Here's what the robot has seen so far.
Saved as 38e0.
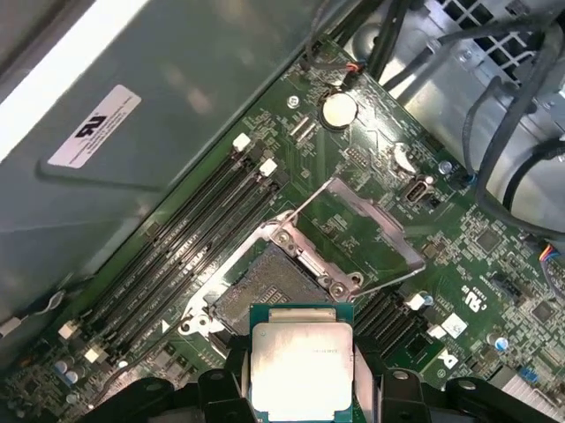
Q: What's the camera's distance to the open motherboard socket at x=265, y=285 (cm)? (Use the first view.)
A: 21.4
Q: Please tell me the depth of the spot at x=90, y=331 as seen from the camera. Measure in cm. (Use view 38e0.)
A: 20.4
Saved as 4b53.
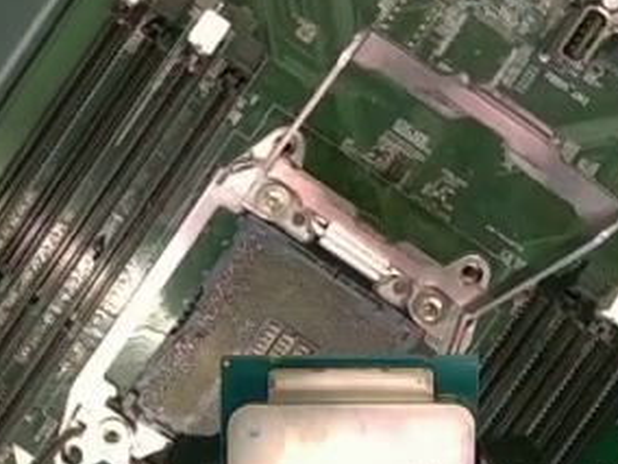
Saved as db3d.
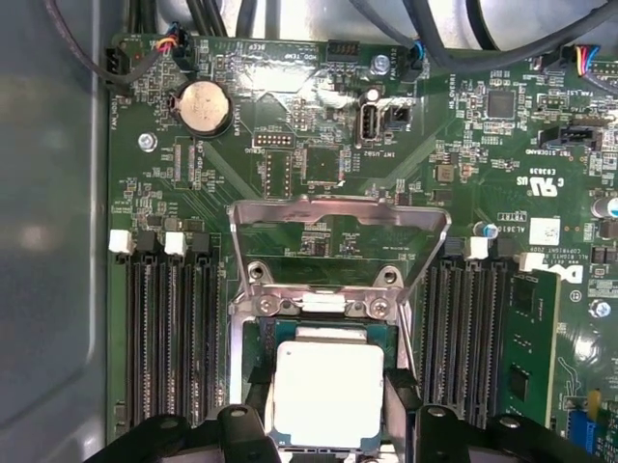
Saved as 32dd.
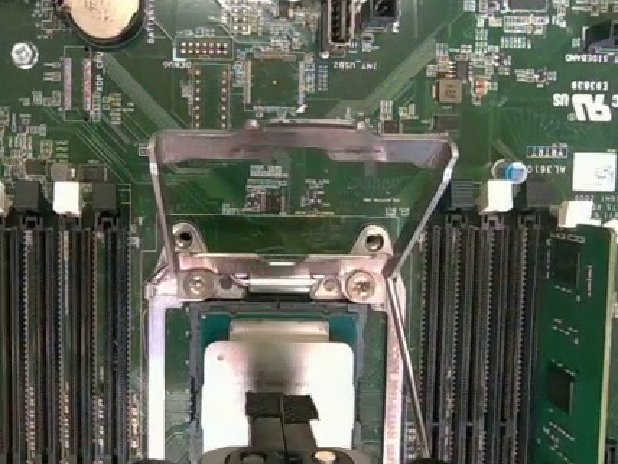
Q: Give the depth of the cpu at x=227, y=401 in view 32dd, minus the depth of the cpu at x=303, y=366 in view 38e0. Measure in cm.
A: 2.4
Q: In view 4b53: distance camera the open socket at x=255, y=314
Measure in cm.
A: 21.6
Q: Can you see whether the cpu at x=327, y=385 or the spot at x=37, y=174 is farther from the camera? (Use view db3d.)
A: cpu at x=327, y=385
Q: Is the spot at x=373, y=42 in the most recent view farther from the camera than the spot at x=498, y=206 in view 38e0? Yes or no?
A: No
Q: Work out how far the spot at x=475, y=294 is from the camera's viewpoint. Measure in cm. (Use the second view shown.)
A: 20.3
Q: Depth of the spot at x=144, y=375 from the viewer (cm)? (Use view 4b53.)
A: 21.7
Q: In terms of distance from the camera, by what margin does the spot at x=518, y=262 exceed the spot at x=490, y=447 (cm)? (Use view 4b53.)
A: 7.4
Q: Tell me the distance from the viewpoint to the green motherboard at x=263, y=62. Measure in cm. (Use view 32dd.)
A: 16.4
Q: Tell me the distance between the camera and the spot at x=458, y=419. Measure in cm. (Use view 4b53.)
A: 14.8
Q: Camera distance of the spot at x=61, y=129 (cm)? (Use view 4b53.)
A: 20.8
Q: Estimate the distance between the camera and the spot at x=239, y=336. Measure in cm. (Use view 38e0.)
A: 14.7
